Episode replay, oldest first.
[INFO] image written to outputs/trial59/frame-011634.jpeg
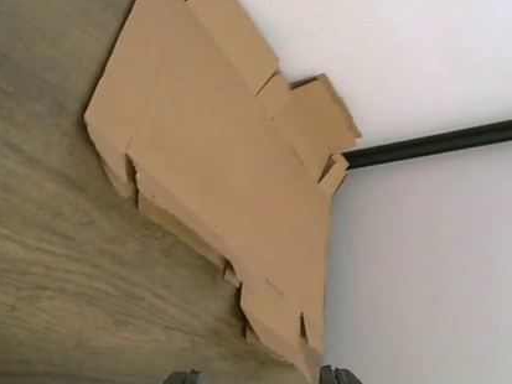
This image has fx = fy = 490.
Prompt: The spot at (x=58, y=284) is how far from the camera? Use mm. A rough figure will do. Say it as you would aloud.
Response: four hundred nine millimetres

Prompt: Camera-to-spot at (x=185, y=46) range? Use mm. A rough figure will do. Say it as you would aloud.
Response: six hundred eighteen millimetres

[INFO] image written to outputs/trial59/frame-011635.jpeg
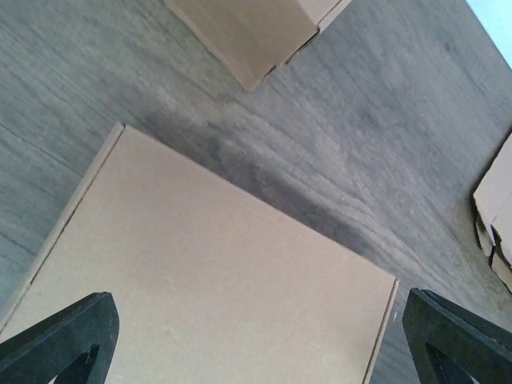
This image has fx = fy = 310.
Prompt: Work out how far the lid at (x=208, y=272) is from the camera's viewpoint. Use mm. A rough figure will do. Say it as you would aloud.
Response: two hundred seven millimetres

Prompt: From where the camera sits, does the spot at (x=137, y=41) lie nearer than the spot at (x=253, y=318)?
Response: no

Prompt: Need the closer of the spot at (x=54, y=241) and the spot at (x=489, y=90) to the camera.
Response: the spot at (x=54, y=241)

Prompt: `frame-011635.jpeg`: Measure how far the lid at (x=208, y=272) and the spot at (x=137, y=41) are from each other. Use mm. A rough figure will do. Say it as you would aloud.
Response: one hundred ninety-eight millimetres

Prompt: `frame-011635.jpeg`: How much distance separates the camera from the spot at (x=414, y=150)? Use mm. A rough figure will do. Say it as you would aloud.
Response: three hundred eighty-nine millimetres

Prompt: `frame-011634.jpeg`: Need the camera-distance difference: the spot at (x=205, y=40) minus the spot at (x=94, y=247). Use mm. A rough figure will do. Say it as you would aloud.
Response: two hundred eleven millimetres

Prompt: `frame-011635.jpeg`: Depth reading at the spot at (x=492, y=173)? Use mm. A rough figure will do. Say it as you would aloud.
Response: four hundred forty-four millimetres

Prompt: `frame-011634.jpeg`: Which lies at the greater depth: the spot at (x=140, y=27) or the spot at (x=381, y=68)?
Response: the spot at (x=381, y=68)

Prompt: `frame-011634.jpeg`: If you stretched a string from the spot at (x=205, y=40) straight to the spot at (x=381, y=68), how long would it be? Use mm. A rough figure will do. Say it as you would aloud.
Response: two hundred ninety-four millimetres

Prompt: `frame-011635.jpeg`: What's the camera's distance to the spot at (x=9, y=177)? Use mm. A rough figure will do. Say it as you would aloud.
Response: two hundred seventeen millimetres

